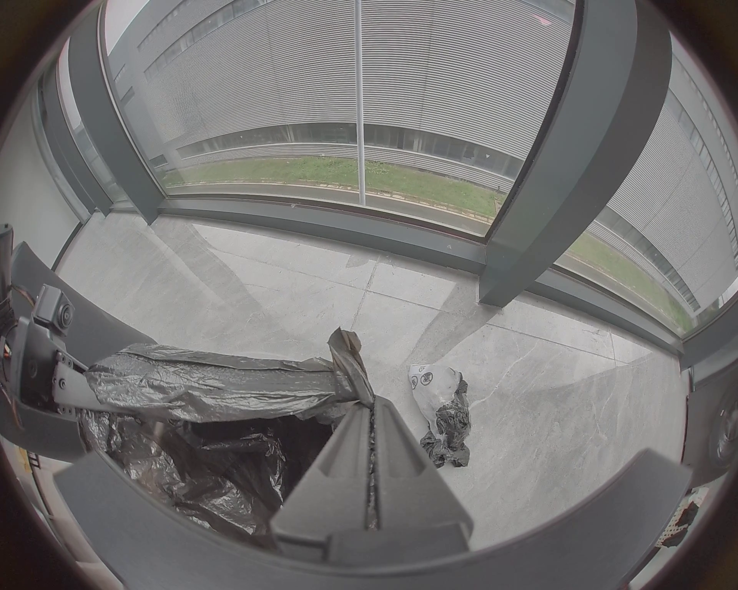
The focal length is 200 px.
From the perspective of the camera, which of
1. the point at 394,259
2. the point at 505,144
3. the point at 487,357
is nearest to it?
the point at 505,144

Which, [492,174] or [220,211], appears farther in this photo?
[220,211]

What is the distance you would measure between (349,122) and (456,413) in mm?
561

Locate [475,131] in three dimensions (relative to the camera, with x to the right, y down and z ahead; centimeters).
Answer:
(19.7, -30.4, 27.7)

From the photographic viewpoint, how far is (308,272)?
482 mm

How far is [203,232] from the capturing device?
0.57 m

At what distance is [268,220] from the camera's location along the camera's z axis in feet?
1.77

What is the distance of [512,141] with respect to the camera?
0.26m

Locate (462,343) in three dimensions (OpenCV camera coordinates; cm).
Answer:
(19.7, 9.8, 39.3)

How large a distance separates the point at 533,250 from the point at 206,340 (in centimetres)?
69.6

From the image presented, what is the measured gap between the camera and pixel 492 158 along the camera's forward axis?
0.30 metres

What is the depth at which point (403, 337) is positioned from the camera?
1.321 ft

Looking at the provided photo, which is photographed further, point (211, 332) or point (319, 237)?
point (319, 237)

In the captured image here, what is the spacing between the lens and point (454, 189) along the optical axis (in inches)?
15.56

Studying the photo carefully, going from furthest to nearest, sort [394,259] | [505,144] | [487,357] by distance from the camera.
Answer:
[394,259], [487,357], [505,144]

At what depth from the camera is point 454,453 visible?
0.822 ft

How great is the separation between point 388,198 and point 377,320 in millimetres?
303

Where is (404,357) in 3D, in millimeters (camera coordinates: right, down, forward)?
(72, 120, 383)

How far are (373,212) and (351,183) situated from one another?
95 millimetres

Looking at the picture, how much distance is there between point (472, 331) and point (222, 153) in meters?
0.85

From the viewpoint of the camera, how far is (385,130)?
1.082ft

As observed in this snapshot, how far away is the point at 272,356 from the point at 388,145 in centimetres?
51.3

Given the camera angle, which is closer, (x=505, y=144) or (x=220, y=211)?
(x=505, y=144)
